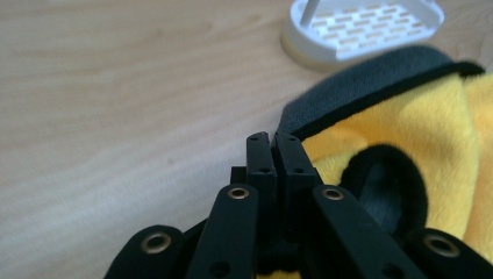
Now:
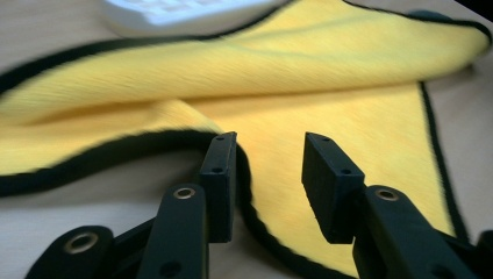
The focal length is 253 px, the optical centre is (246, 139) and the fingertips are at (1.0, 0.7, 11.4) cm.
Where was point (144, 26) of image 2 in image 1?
[330, 60]
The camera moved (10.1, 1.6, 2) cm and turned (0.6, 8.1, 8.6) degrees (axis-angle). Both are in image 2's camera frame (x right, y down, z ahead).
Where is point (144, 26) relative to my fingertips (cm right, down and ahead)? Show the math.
In image 1: (330, 60)
Lens distortion: small
Without the rotation = (330, 60) rotated by (-0.6, -8.1, -8.6) degrees = (280, 57)
Shift in x = 280 - 144 = 136 px
Pixels from centre = 280 - 246 = 34 px
Depth = (focal length * move right - pixels from centre * move ahead) / shift = (253 * 10.1 - 34 * 2) / 136 = (2555.3 - 68) / 136 = 2487.3 / 136 = 18.3 cm
Right of the camera = (x - centre x) * depth / focal length = (144 - 246) * 18.3 / 253 = -7.4 cm
Down from the camera = (y - centre y) * depth / focal length = (26 - 139) * 18.3 / 253 = -8.2 cm
Offset = (right, down, depth) - fingertips = (-7.4, -8.2, 18.3) - (1.0, 0.7, 11.4) = (-8.4, -8.9, 6.9) cm
Between the fingers? no
